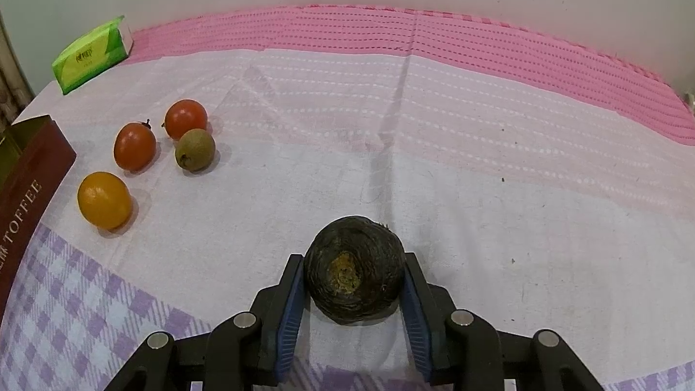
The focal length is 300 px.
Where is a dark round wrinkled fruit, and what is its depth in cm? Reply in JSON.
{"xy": [353, 262], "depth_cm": 10.5}
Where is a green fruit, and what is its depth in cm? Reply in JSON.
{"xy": [195, 151], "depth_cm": 15.7}
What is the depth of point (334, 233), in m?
0.11
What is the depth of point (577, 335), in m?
0.10
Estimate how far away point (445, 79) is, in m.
0.23
